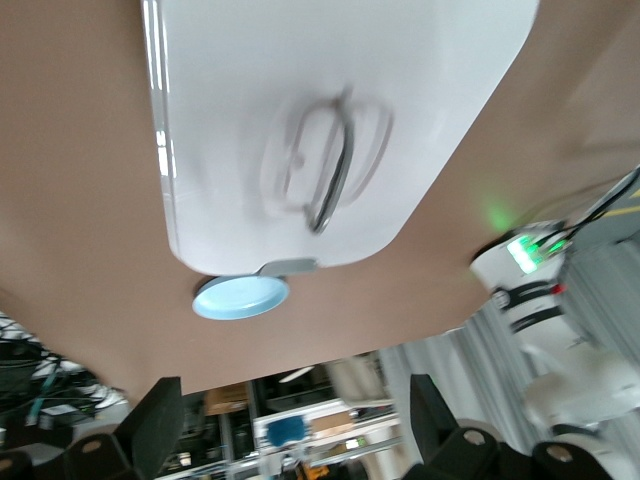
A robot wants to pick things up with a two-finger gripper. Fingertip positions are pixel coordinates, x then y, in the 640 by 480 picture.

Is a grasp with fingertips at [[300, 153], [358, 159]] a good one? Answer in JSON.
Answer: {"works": true}

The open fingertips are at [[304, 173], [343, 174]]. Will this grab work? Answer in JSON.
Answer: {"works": true}

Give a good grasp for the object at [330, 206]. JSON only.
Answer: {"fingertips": [[296, 154], [359, 166]]}

